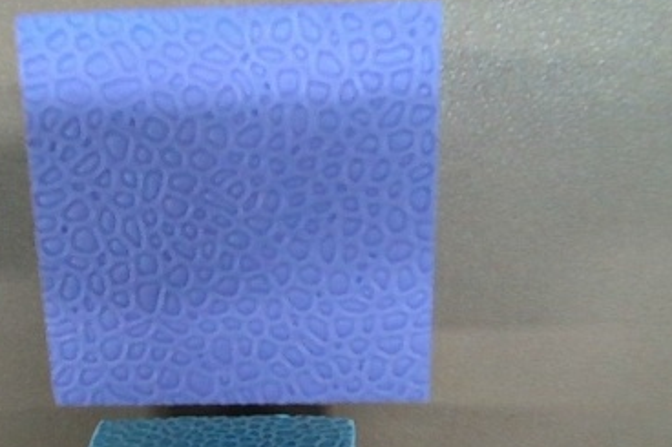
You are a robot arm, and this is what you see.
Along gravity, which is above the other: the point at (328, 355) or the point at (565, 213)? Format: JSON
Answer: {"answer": "point at (328, 355)"}
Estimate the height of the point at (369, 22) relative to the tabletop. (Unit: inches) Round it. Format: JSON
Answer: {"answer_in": 3}
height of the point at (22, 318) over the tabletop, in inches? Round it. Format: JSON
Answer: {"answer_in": 0}
